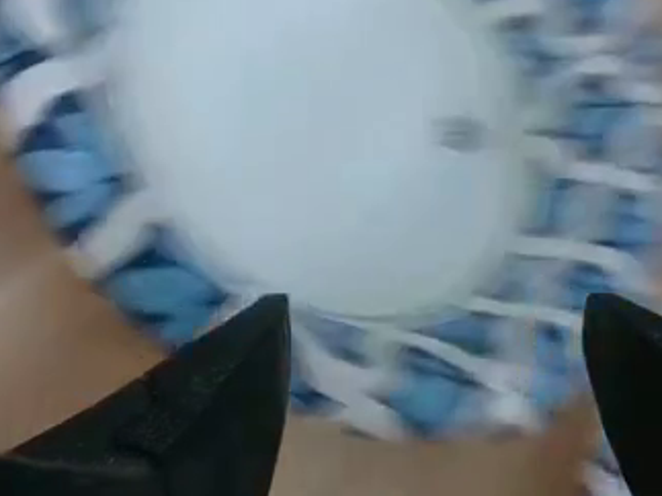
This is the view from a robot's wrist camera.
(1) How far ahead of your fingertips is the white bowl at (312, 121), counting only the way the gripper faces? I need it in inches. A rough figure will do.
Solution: Still 4 inches.
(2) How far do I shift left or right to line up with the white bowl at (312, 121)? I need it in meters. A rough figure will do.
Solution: About 0.03 meters left.
